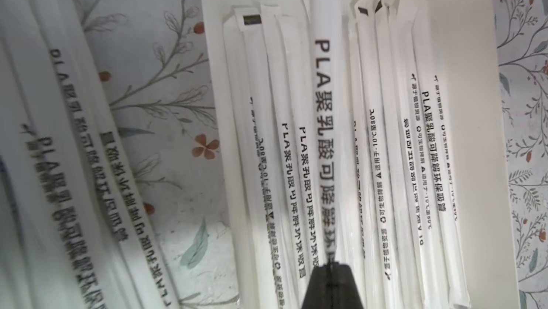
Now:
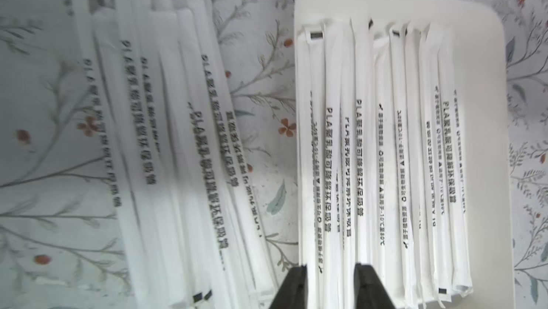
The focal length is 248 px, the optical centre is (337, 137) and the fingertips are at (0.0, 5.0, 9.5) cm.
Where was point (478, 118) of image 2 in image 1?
[466, 107]
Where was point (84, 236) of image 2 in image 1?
out of view
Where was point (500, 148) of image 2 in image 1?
[495, 142]
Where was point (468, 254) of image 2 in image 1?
[464, 267]
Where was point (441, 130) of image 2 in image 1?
[422, 127]
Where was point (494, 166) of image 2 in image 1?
[488, 163]
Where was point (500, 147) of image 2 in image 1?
[494, 140]
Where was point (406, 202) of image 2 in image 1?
[386, 223]
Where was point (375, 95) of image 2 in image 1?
[340, 93]
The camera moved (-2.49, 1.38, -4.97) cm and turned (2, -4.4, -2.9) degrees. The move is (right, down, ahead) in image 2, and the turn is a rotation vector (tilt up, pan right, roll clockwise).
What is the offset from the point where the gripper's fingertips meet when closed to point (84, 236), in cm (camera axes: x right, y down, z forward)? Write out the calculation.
In image 1: out of view, so can't triangulate
Depth ≈ 15.2 cm
Right of the camera ≈ -15.5 cm
Down from the camera ≈ 5.7 cm
Offset = (right, down, depth) - fingertips = (-15.5, 5.7, 15.2) - (0.0, 5.0, 9.5) = (-15.5, 0.7, 5.7) cm
Between the fingers? no
